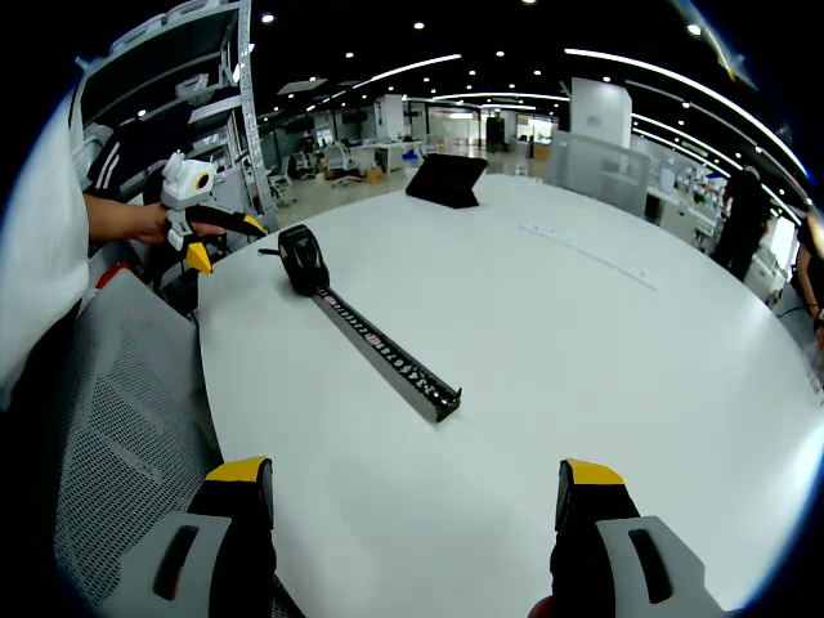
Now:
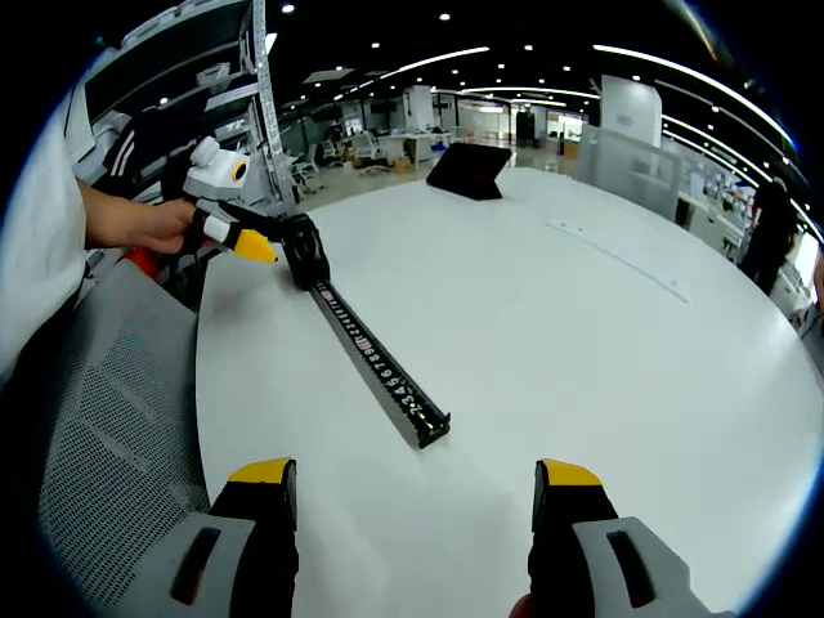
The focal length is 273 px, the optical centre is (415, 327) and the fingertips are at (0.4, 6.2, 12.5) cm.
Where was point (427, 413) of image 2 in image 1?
[440, 391]
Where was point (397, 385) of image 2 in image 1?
[410, 371]
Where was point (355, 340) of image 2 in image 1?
[366, 337]
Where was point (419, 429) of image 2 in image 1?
[436, 405]
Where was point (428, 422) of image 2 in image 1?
[442, 399]
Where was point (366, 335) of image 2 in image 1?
[374, 332]
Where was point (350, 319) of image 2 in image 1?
[357, 320]
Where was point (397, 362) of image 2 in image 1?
[406, 352]
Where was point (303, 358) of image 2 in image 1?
[315, 357]
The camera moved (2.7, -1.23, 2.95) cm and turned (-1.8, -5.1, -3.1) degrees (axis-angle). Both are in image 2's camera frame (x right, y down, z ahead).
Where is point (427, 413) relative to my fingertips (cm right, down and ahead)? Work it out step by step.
In image 1: (440, 391)
Lens distortion: small
Corrected for the turn = (440, 391) rotated by (1.8, 5.1, 3.1) degrees = (461, 385)
Parallax in x = 461 - 427 = 34 px
Pixels from centre = 461 - 415 = 46 px
Depth = (focal length * move right - pixels from centre * move ahead) / parallax = (273 * 2.7 - 46 * 2.95) / 34 = (737.1 - 135.7) / 34 = 601.4 / 34 = 17.7 cm
Right of the camera: about 0.8 cm
Down from the camera: about 5.8 cm
From the fingertips = (right, down, depth) - fingertips = (0.8, 5.8, 17.7) - (0.4, 6.2, 12.5) = (0.4, -0.4, 5.2) cm
Is that point where the fingertips would close? no
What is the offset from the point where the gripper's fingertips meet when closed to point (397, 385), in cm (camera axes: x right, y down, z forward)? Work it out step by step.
In image 1: (410, 371)
Lens distortion: small
Corrected for the turn = (410, 371) rotated by (1.8, 5.1, 3.1) degrees = (432, 363)
Parallax in x = 432 - 397 = 35 px
Pixels from centre = 432 - 415 = 17 px
Depth = (focal length * move right - pixels from centre * move ahead) / parallax = (273 * 2.7 - 17 * 2.95) / 35 = (737.1 - 50.15) / 35 = 686.95 / 35 = 19.6 cm
Right of the camera = (x - centre x) * depth / focal length = (397 - 415) * 19.6 / 273 = -1.3 cm
Down from the camera = (y - centre y) * depth / focal length = (385 - 327) * 19.6 / 273 = 4.2 cm
From the fingertips = (right, down, depth) - fingertips = (-1.3, 4.2, 19.6) - (0.4, 6.2, 12.5) = (-1.7, -2.0, 7.1) cm
Is that point where the fingertips would close? no
